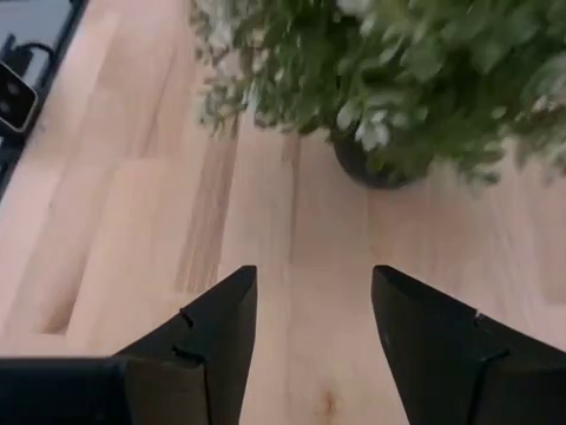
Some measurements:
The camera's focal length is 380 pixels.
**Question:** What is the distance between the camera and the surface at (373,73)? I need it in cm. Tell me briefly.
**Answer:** That's 10.7 cm.

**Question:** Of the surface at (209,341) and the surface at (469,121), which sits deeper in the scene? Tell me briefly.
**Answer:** Probably the surface at (469,121).

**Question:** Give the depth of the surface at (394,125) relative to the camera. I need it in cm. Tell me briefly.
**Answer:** Close to 11.0 cm.

